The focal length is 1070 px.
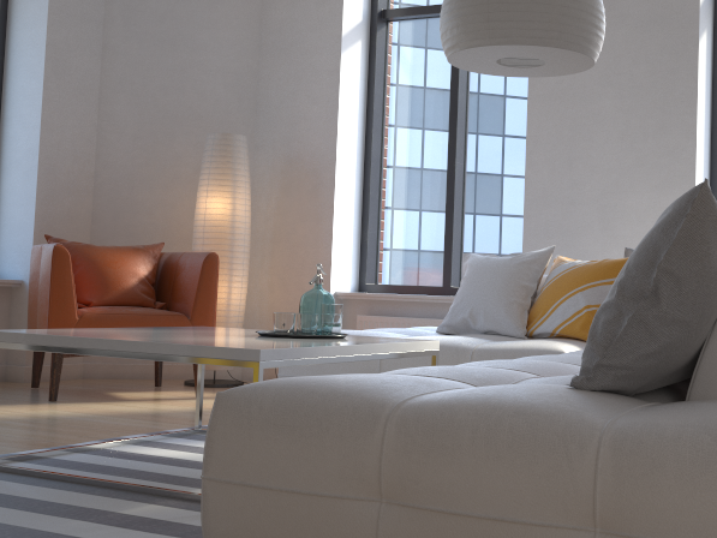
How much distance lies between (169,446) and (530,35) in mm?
2000

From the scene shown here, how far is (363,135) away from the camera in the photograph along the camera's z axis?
7073 millimetres

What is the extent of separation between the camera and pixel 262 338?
3.63m

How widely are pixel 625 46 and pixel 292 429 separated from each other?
4.38 metres

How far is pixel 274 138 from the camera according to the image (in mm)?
7056

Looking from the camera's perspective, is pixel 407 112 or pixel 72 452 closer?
pixel 72 452

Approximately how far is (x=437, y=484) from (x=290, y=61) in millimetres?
5428

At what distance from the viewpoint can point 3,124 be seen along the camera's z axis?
6.68 metres

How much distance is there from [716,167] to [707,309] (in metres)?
4.07

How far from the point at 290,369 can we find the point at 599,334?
106 inches

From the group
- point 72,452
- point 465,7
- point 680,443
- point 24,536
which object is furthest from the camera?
point 72,452

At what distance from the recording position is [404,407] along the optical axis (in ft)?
6.58

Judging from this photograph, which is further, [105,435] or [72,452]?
[105,435]

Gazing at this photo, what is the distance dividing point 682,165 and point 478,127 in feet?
5.12

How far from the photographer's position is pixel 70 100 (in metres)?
6.71

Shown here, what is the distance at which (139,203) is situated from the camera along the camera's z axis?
696 cm

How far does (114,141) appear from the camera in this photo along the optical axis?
6931mm

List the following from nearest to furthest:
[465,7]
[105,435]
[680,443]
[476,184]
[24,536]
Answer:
1. [680,443]
2. [24,536]
3. [465,7]
4. [105,435]
5. [476,184]

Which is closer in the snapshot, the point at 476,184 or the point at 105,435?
the point at 105,435

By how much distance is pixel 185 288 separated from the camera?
595cm

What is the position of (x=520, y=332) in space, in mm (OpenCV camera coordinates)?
(730, 284, 4768)

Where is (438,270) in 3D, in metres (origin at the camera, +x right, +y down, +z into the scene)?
(0.52, 0.01, 6.91)

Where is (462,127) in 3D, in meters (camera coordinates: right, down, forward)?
(0.67, -0.91, 6.82)
